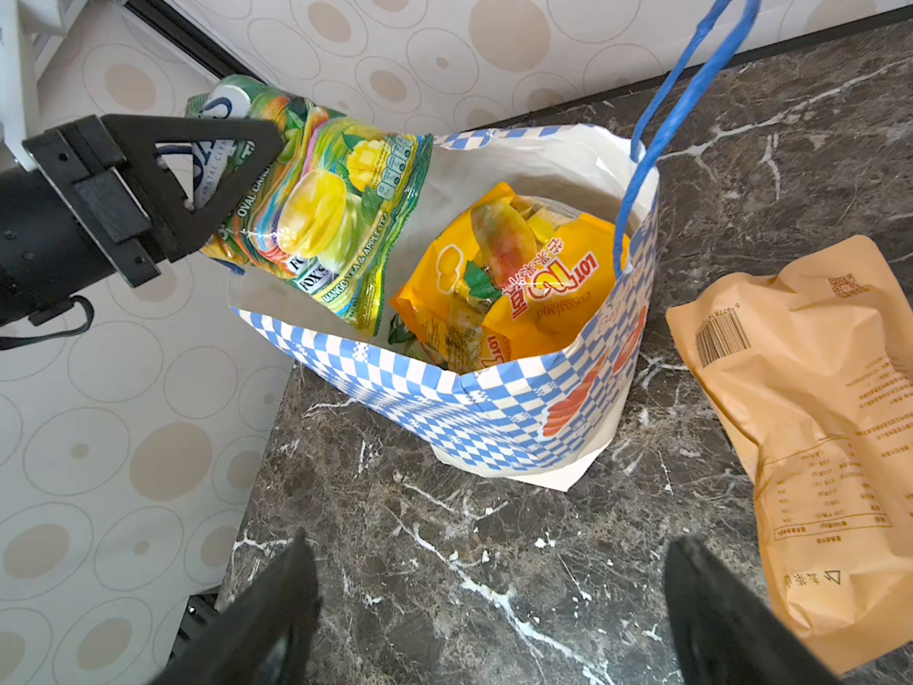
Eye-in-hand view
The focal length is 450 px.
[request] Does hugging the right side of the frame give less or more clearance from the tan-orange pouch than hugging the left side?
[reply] less
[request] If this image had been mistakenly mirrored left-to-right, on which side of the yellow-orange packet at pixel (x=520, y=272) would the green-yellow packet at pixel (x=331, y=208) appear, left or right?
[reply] right
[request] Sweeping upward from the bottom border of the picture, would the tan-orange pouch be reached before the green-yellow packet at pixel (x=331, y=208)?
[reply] yes
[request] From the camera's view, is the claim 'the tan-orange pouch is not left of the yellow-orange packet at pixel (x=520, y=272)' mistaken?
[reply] no
